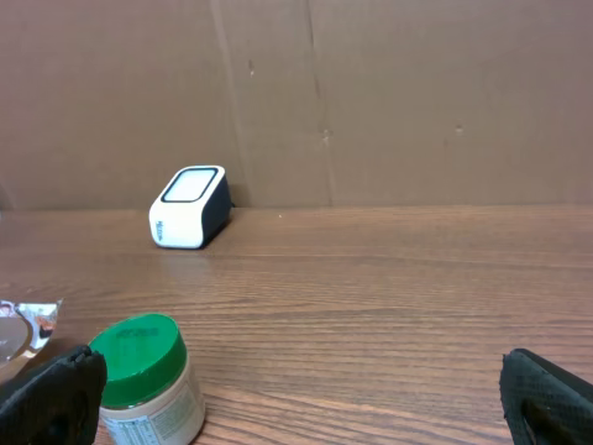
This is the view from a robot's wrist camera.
What's the camera depth reading for the surface at x=240, y=129?
Answer:
about 65.5 centimetres
Estimate the distance between the camera and the surface at x=587, y=58.
Answer:
about 46.7 centimetres
Is it the surface at x=26, y=246 or the surface at x=66, y=383 that's closer to the camera?
Answer:
the surface at x=66, y=383
Along the viewing direction, how far away is the surface at x=468, y=245?
Answer:
about 48.7 centimetres
Camera distance of the surface at x=512, y=346?
Answer:
about 33.2 centimetres
From where this photo was taken, how far away is the surface at x=240, y=80?
Answer:
about 61.9 centimetres
